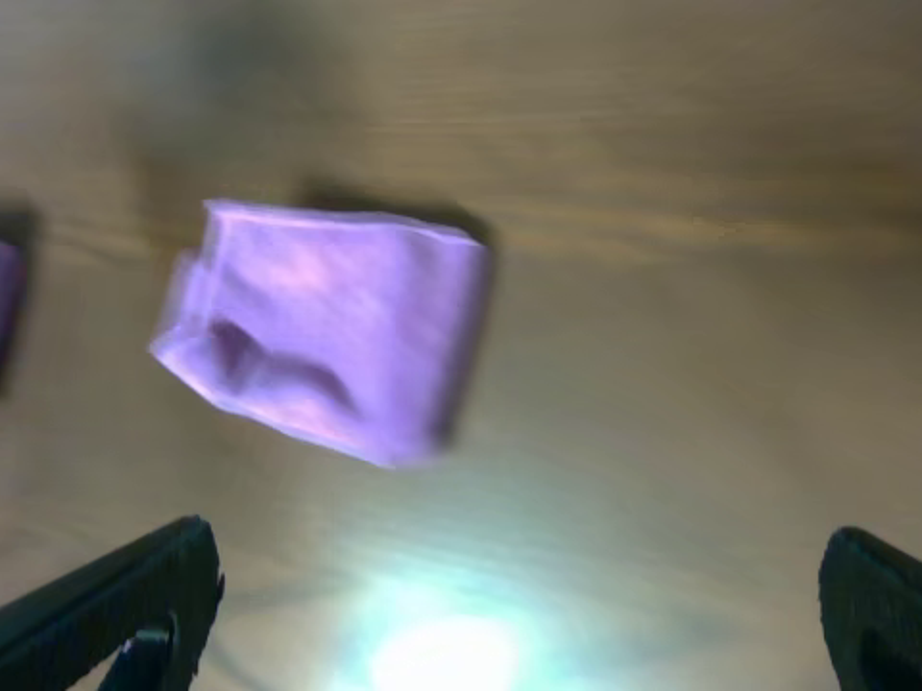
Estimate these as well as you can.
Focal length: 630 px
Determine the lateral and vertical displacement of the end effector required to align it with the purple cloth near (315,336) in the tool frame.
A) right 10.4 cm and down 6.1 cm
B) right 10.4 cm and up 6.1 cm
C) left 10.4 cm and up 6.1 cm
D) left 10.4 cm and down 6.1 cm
D) left 10.4 cm and down 6.1 cm
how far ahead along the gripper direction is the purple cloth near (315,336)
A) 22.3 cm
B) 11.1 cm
A) 22.3 cm
